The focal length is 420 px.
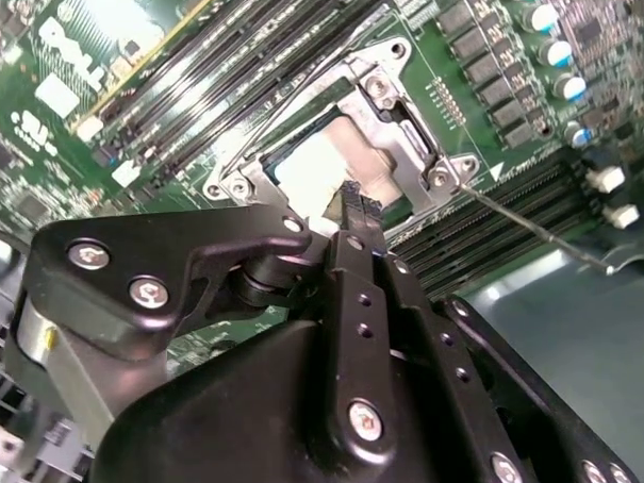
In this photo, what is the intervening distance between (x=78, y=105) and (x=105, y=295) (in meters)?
0.14

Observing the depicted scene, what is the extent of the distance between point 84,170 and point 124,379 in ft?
0.48

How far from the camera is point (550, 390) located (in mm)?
99

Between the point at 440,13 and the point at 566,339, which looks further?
the point at 566,339

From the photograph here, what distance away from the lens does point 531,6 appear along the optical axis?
14.5cm

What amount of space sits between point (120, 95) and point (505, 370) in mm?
160

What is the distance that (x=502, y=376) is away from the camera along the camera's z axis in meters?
0.10

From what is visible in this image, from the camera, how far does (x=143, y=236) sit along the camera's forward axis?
8.1cm

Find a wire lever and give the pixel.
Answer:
(533, 230)

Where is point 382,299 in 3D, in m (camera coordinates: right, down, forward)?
(0.014, 0.013, 0.096)

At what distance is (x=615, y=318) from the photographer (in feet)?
0.54

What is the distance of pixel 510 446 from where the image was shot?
70 mm

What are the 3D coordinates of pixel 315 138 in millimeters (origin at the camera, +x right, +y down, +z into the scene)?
(-2, -40, 165)

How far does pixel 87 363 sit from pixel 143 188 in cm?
11.2

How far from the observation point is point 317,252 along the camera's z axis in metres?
0.12

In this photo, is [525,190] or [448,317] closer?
[448,317]

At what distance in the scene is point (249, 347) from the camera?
76 mm

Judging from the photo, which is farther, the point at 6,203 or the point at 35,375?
the point at 6,203
